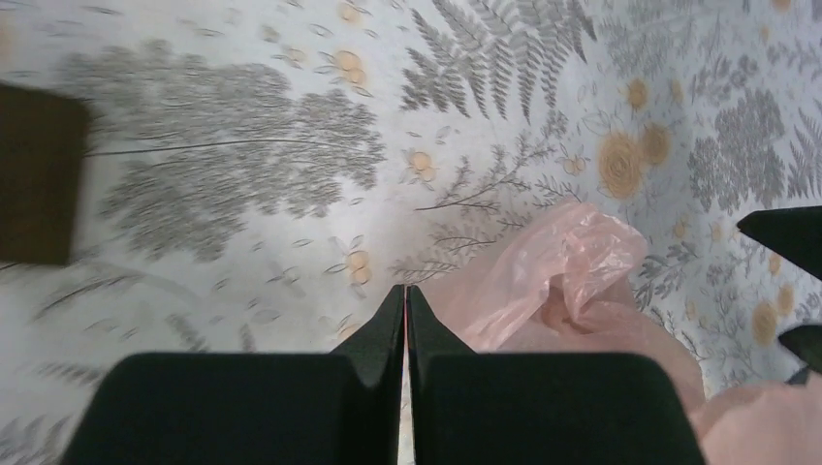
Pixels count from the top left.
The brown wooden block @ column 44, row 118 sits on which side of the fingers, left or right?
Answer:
left
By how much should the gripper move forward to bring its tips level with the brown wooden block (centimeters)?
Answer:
3.8
